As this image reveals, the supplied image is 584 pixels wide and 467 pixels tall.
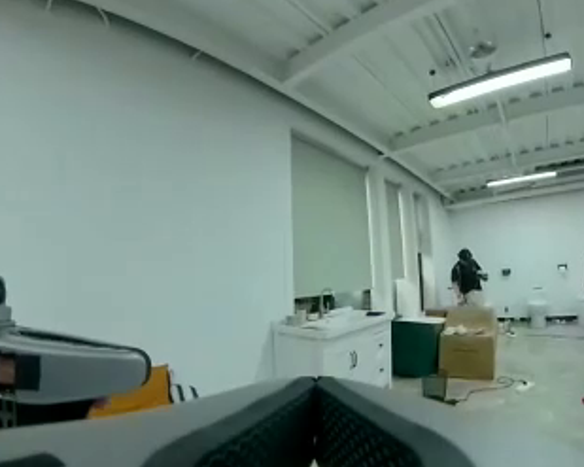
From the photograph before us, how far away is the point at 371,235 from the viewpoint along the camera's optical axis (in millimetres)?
3645

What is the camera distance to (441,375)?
2.204 meters

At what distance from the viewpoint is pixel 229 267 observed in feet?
6.277

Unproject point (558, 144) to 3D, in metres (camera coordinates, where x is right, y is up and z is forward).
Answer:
(4.117, 1.436, 3.271)

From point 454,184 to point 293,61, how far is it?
161.61 inches

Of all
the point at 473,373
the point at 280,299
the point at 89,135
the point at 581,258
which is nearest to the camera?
the point at 89,135

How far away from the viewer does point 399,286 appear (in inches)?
156.01

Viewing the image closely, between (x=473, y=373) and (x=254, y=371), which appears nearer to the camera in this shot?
(x=254, y=371)

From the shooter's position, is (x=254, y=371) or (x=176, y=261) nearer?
(x=176, y=261)

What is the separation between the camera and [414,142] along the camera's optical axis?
336.9 cm

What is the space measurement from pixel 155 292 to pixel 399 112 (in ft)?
9.969

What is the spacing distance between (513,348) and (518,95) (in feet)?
10.799

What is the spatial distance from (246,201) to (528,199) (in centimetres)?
528.7

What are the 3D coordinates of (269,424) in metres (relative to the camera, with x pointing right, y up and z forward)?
(-0.008, -0.058, 0.077)

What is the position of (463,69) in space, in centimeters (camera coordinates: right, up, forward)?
(153.8, 152.2, 212.5)

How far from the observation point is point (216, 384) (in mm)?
1694

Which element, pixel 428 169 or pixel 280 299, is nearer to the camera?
pixel 280 299

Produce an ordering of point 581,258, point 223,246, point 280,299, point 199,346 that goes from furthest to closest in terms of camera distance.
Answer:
point 581,258, point 280,299, point 223,246, point 199,346

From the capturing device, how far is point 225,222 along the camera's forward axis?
1.946 metres

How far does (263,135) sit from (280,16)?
92.1 cm

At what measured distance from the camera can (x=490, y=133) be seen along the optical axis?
3.250 meters

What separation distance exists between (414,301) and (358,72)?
3.323m

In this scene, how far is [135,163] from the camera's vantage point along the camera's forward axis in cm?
154.8
